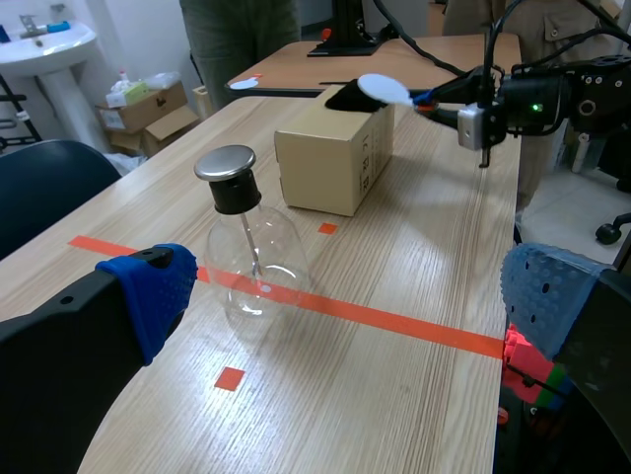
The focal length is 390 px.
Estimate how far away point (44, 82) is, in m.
2.001
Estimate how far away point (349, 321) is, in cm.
36.3
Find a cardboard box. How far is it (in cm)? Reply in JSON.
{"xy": [331, 152], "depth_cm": 44.1}
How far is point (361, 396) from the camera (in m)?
0.305
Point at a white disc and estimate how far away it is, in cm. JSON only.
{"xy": [386, 89], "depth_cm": 49.6}
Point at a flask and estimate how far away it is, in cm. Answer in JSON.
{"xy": [254, 259], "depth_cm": 33.8}
